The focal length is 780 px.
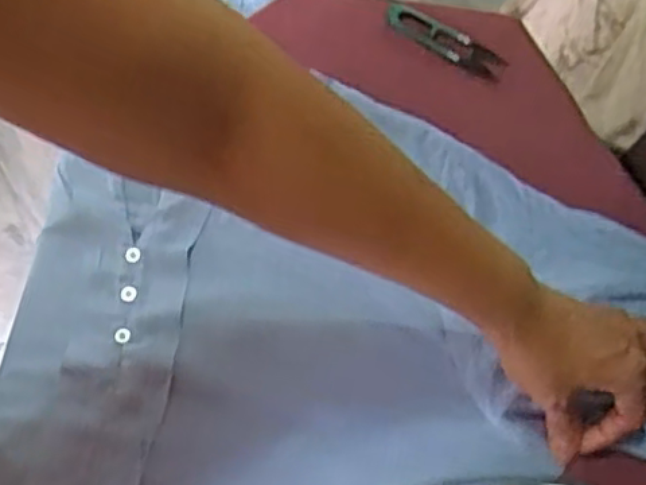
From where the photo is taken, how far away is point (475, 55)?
0.632 metres

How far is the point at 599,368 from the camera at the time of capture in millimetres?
473

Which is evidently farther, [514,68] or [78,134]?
[514,68]

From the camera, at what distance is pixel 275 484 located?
505 mm

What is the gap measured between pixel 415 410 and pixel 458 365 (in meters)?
0.045

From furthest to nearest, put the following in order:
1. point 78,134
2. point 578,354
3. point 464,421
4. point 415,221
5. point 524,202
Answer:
point 524,202 > point 464,421 > point 578,354 > point 415,221 > point 78,134

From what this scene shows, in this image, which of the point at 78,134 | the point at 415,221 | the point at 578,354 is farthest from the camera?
the point at 578,354

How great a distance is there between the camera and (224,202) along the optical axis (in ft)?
1.254

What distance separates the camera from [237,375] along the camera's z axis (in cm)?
52.9

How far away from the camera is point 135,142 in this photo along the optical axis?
314mm

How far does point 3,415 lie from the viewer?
20.47 inches

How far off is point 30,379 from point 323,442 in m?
0.212

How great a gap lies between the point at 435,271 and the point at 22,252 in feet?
3.796

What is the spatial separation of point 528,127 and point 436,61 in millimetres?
88

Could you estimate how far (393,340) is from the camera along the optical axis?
1.786 feet

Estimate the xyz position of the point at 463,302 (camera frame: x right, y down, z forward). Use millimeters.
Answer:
(78, 34, 444)

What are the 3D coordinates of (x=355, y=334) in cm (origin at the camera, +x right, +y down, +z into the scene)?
(2.2, 6.5, 54.5)

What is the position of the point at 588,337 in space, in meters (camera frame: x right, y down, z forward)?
(0.154, 0.056, 0.470)

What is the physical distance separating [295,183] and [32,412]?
0.926ft

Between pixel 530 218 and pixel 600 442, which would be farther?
pixel 530 218

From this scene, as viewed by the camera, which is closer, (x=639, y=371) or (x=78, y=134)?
(x=78, y=134)

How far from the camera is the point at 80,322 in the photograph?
0.542 meters

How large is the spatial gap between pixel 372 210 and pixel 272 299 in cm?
18.7
